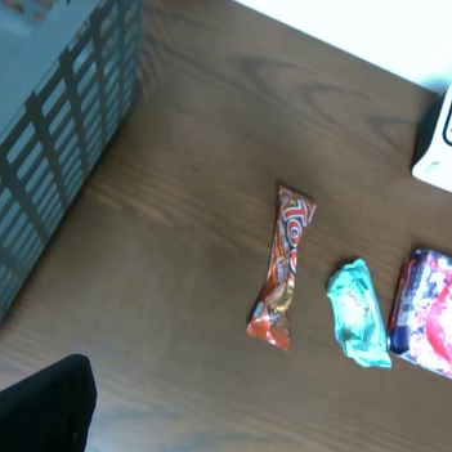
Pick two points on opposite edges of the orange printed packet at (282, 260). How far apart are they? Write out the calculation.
True span ≈ 17.0 cm
Edges: (267, 340), (296, 193)
Span in pixels = √((296 - 267)² + (340 - 193)²) = 150 px
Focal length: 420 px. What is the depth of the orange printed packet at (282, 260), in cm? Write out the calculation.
Depth = focal length × true span / span in pixels = 420 × 17.0 / 150 = 47.6 cm
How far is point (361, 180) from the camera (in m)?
0.553
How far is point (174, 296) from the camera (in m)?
0.441
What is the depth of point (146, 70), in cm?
51.5
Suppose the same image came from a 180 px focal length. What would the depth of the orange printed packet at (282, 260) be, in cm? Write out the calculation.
Depth = focal length × true span / span in pixels = 180 × 17.0 / 150 = 20.4 cm
